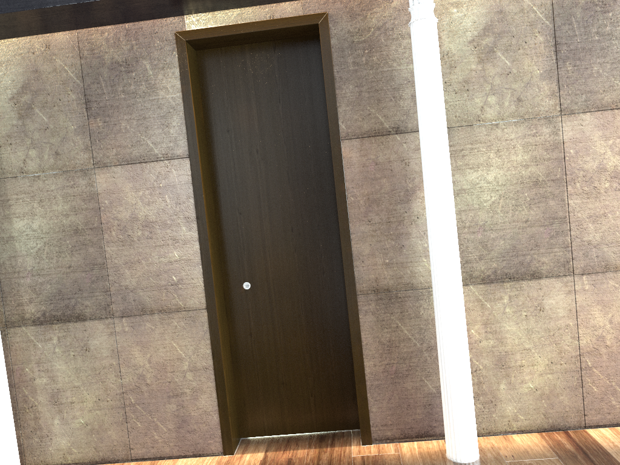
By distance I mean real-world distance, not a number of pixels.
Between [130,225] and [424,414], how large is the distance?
229cm

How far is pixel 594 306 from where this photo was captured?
3391 millimetres

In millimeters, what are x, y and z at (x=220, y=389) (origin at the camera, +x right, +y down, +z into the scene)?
(-596, 1048, 3582)

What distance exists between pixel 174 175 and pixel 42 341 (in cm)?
145

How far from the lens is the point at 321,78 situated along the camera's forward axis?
143 inches

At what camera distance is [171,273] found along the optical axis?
3.56m

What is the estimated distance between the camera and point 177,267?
3552mm

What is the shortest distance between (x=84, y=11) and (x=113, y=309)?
1.87 m

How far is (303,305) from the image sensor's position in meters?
3.75

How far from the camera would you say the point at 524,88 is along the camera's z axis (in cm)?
333

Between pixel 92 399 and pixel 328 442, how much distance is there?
1.63 metres

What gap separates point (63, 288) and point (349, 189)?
203 cm

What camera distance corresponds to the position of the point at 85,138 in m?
3.54

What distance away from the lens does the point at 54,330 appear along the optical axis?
363 cm

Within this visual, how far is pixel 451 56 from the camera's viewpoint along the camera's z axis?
3352 millimetres

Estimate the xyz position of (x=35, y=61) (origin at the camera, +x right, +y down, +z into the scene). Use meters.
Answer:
(-1.80, -1.12, 3.53)

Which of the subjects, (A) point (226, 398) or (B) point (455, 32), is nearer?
(B) point (455, 32)

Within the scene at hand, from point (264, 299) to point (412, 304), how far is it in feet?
3.37

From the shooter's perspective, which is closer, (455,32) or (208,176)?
(455,32)

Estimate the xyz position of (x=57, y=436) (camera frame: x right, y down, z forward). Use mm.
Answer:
(-1729, 1401, 3681)
